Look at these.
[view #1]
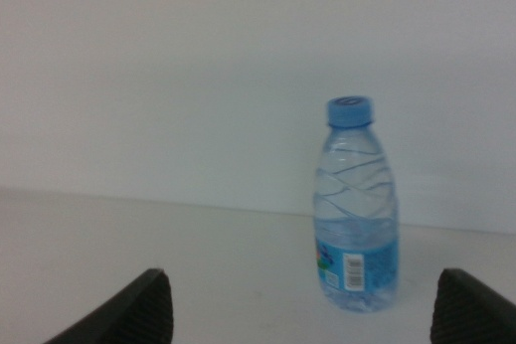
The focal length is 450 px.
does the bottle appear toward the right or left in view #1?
Right.
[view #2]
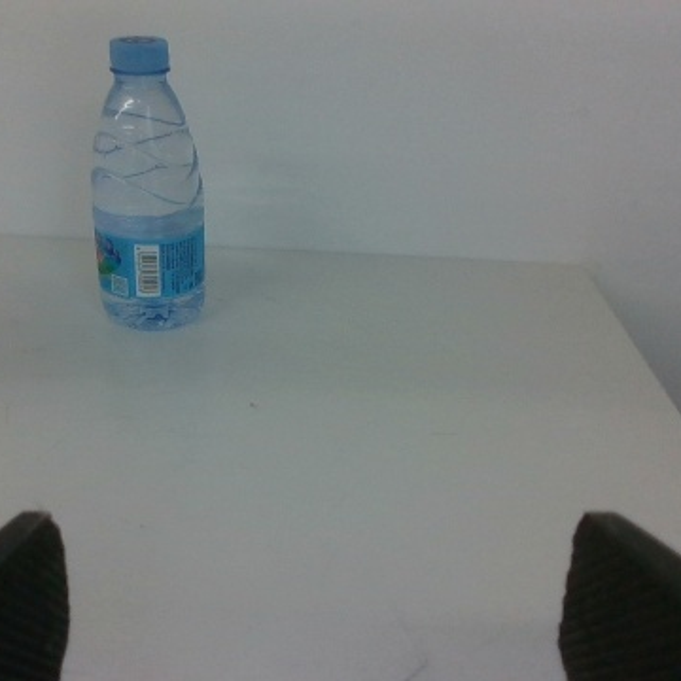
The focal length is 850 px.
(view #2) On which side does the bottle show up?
Left.
